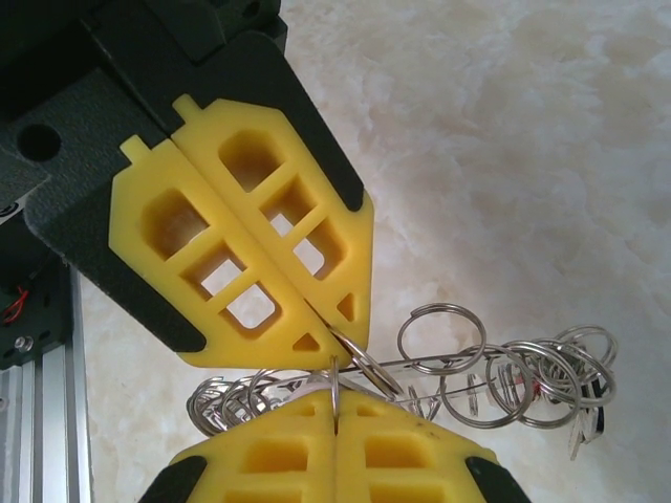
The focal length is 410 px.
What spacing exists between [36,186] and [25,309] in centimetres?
37.6

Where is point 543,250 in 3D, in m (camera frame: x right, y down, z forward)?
(0.137, -0.003, 0.271)

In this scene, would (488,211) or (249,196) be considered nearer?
(249,196)

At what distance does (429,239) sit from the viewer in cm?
29.7

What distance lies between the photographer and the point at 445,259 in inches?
11.32

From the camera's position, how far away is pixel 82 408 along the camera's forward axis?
31.3cm

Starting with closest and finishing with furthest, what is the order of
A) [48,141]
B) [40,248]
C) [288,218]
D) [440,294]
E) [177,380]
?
1. [48,141]
2. [288,218]
3. [440,294]
4. [177,380]
5. [40,248]

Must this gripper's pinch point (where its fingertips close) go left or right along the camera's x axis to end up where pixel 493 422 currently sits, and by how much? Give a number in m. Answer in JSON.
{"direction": "right", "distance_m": 0.084}

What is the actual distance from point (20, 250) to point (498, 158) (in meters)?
0.405

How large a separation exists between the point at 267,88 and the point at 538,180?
27.2 cm

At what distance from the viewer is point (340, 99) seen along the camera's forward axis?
38.7cm

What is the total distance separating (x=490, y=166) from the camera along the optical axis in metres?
0.311

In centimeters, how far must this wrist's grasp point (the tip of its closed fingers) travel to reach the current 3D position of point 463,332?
18.8

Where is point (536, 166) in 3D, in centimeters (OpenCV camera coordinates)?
(14.7, -6.6, 30.0)

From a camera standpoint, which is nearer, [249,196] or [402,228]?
[249,196]

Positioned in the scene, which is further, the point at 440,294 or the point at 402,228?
the point at 402,228

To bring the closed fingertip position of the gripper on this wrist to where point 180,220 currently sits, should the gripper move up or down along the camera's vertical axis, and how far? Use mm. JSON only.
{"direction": "up", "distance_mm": 42}

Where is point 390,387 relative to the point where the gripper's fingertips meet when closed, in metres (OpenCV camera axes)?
(0.013, -0.002, 0.011)

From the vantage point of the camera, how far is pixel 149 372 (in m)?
0.310

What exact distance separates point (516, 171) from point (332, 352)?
0.264m

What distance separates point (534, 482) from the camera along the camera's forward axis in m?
0.217

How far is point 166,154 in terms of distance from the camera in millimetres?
70

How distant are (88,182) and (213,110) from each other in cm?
2.4

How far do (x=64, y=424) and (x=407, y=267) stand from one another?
28.5 cm

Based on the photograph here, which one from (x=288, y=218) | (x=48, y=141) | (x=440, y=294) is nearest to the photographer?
(x=48, y=141)

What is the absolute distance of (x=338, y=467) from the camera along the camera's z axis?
0.199 feet

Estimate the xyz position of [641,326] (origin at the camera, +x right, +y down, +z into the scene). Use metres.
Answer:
(0.177, 0.041, 0.236)
